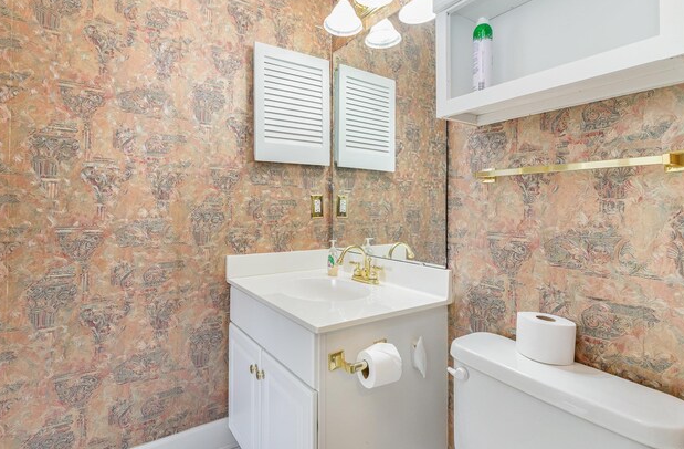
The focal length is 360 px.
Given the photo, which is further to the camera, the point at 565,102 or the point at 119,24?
the point at 119,24

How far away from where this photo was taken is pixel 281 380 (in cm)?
117

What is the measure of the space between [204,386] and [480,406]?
1194 mm

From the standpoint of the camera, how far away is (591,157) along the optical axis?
92 centimetres

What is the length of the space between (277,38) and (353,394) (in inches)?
62.8

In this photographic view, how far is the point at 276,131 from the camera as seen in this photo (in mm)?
1683

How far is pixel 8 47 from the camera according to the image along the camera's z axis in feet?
4.02

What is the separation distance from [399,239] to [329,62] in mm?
1043

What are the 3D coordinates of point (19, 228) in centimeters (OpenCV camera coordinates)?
(-111, 1, 124)

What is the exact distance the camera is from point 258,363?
1.33 m

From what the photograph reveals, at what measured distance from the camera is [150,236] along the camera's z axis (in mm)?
1467

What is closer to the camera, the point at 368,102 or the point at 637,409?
the point at 637,409

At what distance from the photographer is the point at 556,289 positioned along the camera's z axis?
1001 millimetres

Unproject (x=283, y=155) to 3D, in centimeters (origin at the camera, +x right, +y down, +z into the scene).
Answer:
(-28, -33, 170)

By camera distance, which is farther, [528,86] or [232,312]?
[232,312]

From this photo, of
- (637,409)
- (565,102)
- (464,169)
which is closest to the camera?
(637,409)

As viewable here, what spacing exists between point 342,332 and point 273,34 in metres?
1.45

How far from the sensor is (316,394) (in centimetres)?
99

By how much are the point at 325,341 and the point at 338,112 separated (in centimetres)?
123

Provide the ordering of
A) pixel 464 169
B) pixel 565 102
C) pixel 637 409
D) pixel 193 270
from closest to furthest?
pixel 637 409 → pixel 565 102 → pixel 464 169 → pixel 193 270

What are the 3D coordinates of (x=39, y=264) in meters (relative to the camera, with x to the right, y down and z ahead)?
(-1.07, 0.14, 1.28)

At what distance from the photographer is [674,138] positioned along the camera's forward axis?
79 cm

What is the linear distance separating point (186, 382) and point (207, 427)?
24 cm
